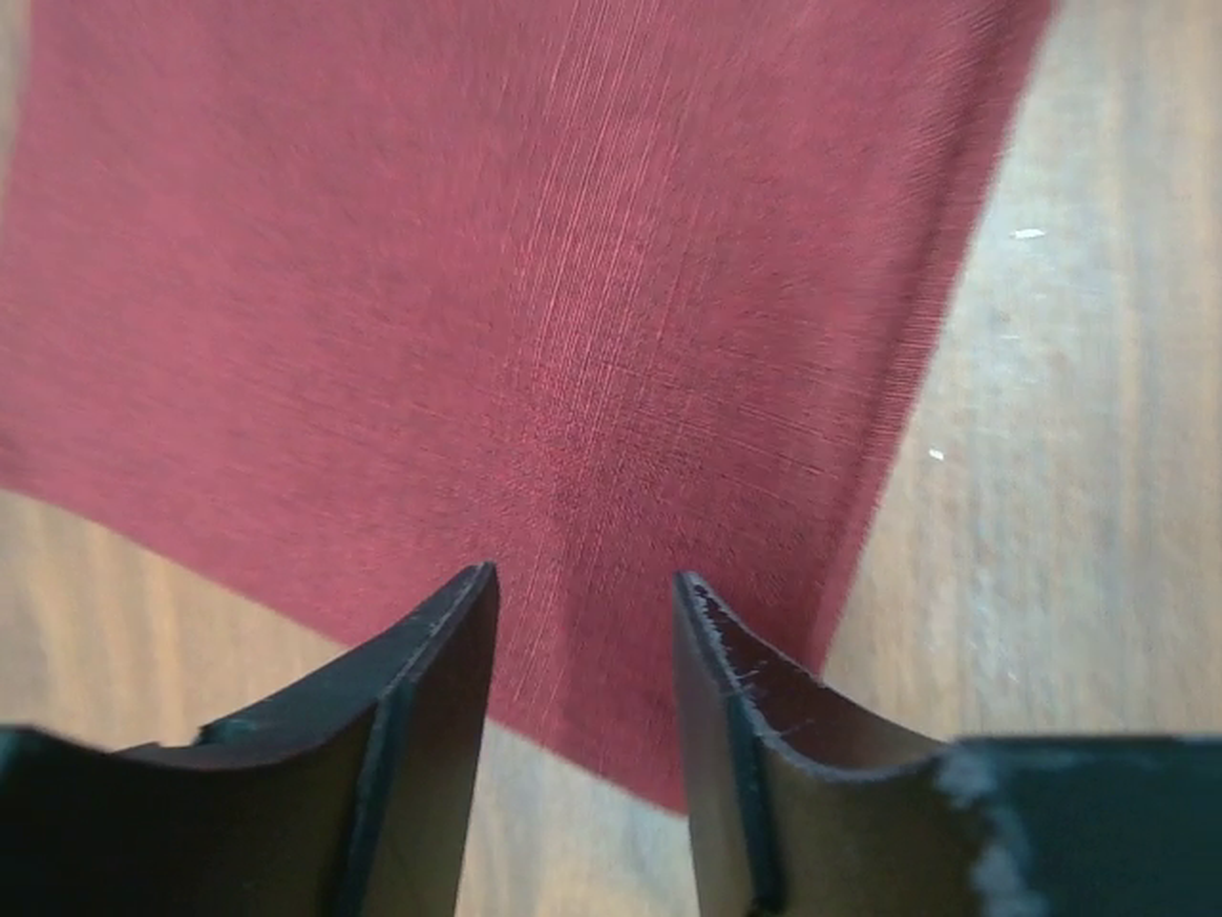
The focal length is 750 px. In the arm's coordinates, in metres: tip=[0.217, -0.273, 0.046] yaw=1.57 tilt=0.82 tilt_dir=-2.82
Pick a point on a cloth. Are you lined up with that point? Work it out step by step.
Cloth: pixel (392, 295)
Where the gripper would land, going straight down: (626, 559)
Error right in the image ≈ -0.061 m
Error up in the image ≈ 0.064 m
Image right, in the arm's axes = (cos(yaw), sin(yaw)) = (cos(1.57), sin(1.57)) = (0.001, 1.000)
Image up, in the arm's axes = (-sin(yaw), cos(yaw)) = (-1.000, 0.001)
Move = error right · image right + error up · image up = -0.061 · (0.001, 1.000) + 0.064 · (-1.000, 0.001) = (-0.064, -0.061) m
Goal = tip + move = (0.217, -0.273) + (-0.064, -0.061) = (0.153, -0.334) m
Distance to move = √((-0.064)² + (-0.061)²) = 0.088 m
Lined up (within 0.02 m)? 0.088 ≥ 0.02, so no
